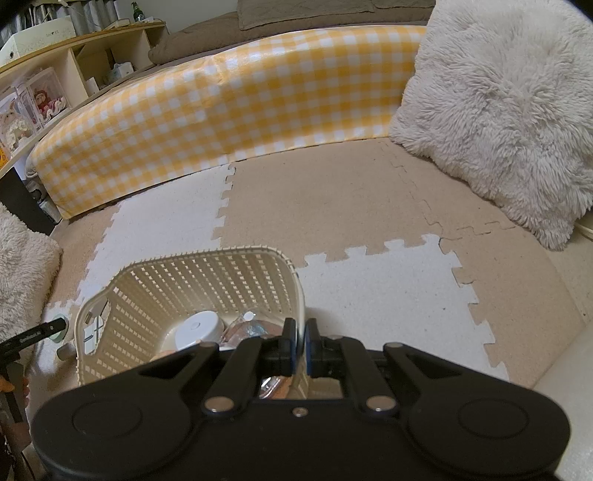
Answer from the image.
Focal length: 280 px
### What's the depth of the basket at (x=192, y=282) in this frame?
roughly 24.9 centimeters

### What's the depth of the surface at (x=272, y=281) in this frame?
roughly 23.2 centimeters

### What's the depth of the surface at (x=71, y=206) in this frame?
roughly 51.5 centimeters

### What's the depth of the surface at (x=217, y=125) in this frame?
roughly 44.7 centimeters

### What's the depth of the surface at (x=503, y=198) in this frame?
roughly 29.6 centimeters

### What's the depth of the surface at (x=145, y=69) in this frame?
roughly 106.7 centimeters

